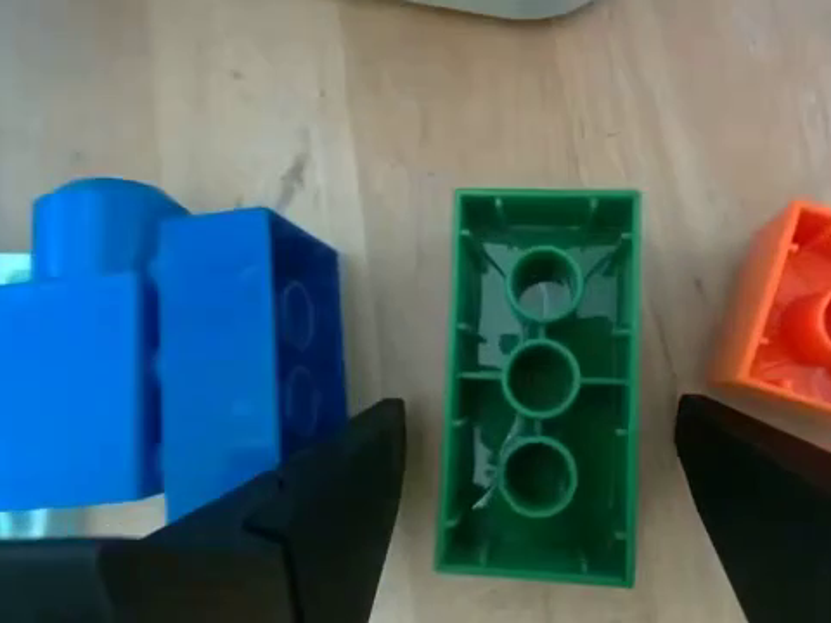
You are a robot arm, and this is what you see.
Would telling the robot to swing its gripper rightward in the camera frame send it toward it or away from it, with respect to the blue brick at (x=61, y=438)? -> away from it
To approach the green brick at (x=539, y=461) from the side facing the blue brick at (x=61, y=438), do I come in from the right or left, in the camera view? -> left
